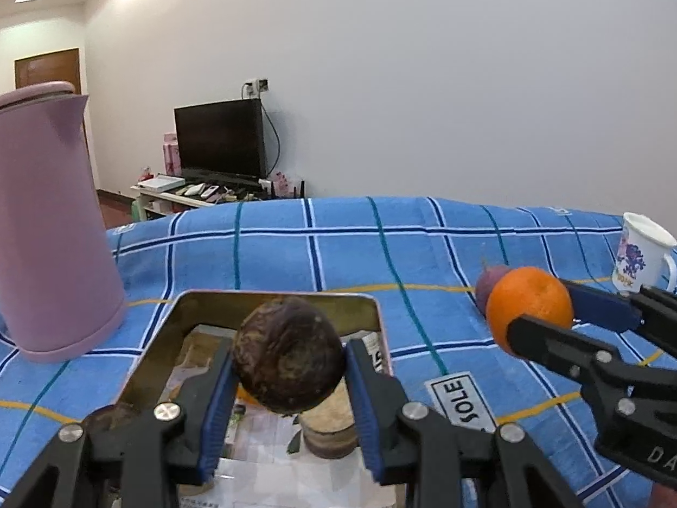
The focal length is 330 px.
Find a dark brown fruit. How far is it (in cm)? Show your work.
Pixel: (287, 350)
Edge pixels: (249, 315), (327, 396)
Apparent span = √((327 − 249)² + (396 − 315)²) = 112 px
Actual span ≈ 3.8 cm
Distance from the camera = focal length × actual span ÷ apparent span = 330 × 3.8 ÷ 112 = 11.2 cm
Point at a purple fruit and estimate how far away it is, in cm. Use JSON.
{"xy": [492, 274], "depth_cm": 26.1}
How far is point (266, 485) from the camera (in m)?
0.153
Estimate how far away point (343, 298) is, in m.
0.238
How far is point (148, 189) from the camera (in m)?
2.064
